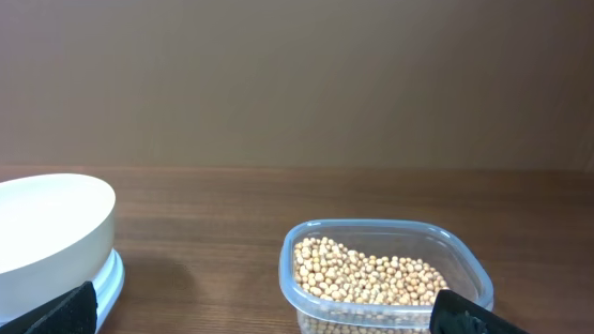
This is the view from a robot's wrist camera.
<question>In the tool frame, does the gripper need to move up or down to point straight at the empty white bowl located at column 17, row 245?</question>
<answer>Down.</answer>
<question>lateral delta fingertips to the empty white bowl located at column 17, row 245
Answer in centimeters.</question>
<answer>25.6 cm to the left.</answer>
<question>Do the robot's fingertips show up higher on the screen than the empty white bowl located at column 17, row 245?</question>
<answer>No.</answer>
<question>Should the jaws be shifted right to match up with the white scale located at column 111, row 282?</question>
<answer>No.</answer>
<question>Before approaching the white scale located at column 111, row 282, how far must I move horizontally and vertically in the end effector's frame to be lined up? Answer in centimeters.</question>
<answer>14.8 cm to the left, 15.7 cm down.</answer>
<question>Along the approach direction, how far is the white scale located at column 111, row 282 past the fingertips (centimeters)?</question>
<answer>18.7 cm.</answer>
